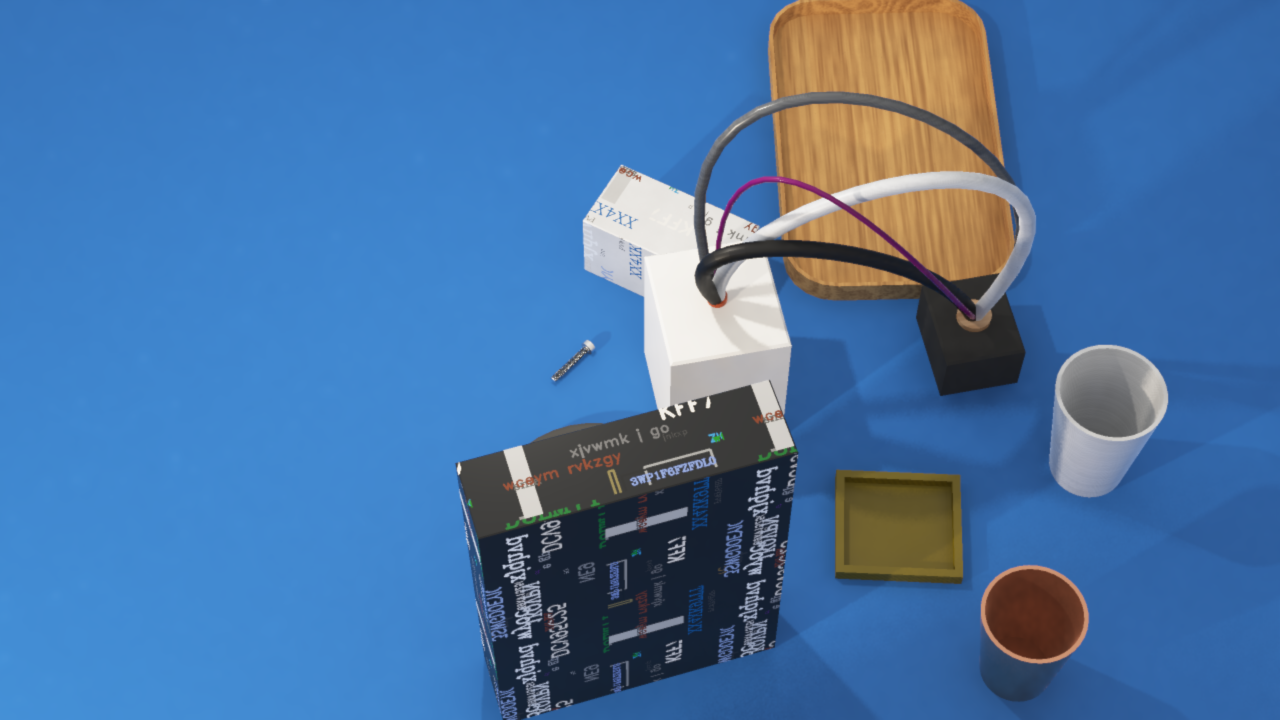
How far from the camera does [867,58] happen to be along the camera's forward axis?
1970 mm

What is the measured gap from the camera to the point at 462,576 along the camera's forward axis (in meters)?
1.71

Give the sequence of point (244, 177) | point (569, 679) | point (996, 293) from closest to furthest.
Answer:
point (569, 679) < point (996, 293) < point (244, 177)

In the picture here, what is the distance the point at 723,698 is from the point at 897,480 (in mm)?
225

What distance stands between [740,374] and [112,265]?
0.55m

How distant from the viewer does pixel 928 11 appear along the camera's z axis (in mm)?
1996

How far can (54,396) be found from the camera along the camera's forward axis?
179.6 cm

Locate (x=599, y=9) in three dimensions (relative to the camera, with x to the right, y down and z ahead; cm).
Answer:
(-3.6, -31.3, 200.3)

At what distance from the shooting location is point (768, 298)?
1676 mm

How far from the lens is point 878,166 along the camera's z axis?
6.263 feet

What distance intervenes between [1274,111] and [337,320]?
824mm

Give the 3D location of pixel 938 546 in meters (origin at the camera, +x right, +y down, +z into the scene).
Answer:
(0.229, 0.143, 1.722)

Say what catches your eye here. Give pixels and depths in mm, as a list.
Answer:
- tray [884,144]: 1921 mm

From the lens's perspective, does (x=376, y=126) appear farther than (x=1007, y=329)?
Yes

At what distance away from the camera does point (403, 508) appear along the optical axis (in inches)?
68.64

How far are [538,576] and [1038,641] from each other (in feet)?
1.40

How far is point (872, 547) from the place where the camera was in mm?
1722
